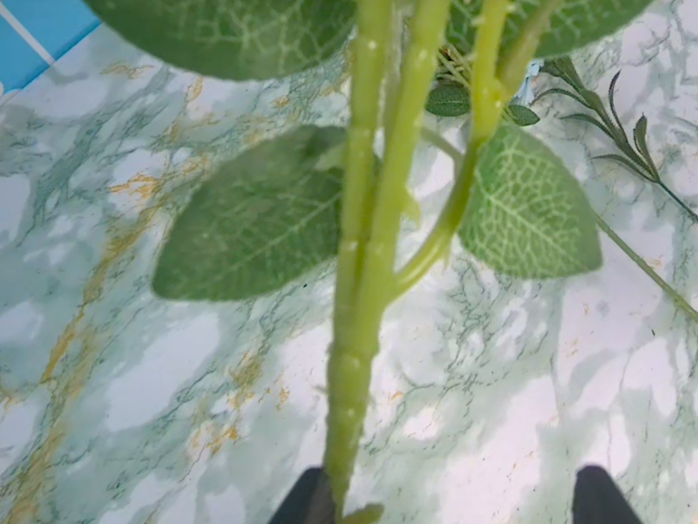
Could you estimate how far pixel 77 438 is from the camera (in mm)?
419

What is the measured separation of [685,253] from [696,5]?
0.716 ft

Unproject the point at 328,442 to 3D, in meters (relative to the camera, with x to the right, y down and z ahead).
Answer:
(-0.002, 0.025, 0.095)

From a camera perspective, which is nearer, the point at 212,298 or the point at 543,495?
the point at 212,298

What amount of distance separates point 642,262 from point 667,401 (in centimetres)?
8.7

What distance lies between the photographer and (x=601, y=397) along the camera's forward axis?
0.379 metres

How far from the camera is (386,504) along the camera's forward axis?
1.256 feet

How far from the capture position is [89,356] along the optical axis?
0.432 metres

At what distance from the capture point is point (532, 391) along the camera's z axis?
1.267ft

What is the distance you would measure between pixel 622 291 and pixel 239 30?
387 mm

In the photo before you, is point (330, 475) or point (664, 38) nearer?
point (330, 475)

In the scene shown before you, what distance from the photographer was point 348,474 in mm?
100

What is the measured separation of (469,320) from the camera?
40.4cm

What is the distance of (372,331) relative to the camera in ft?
0.279

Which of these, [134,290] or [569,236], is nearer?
[569,236]

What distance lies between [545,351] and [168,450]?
24.8 cm

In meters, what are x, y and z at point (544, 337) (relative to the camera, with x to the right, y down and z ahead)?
(0.136, 0.047, 0.394)

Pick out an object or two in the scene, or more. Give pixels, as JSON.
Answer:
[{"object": "green leafy stem", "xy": [365, 218]}]
